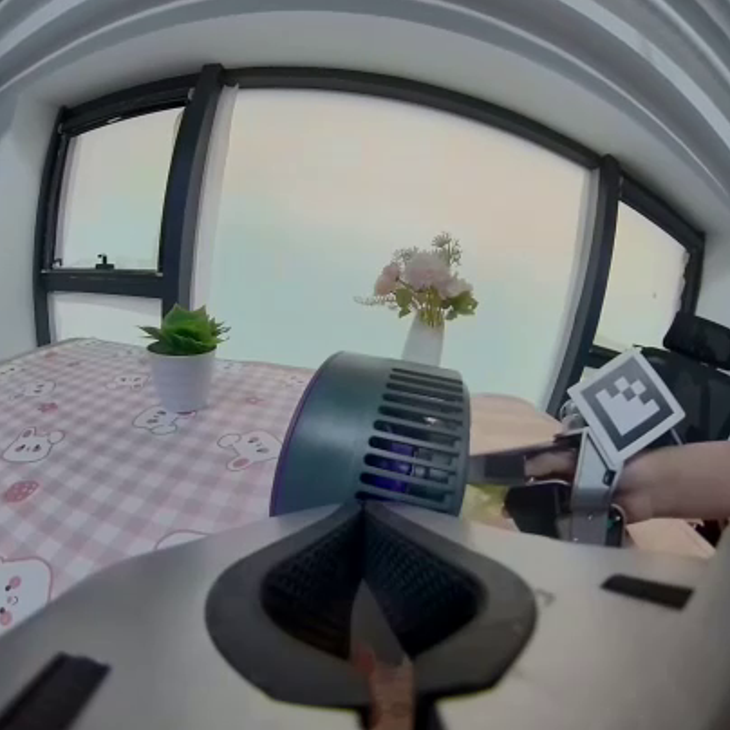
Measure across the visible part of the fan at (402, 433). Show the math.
Physical size ~ 8.8 cm
Edge pixels: (286, 433), (468, 433)
Apparent size = 468 - 286 = 182 px
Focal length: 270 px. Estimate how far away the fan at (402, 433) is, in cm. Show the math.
Depth = focal length * physical size / apparent size = 270 * 8.8 / 182 = 13.1 cm
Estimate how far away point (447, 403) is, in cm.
13.2
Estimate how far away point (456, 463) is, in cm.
11.8
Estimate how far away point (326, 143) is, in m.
0.841
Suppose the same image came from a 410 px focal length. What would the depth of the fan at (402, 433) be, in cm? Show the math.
Depth = focal length * physical size / apparent size = 410 * 8.8 / 182 = 19.8 cm
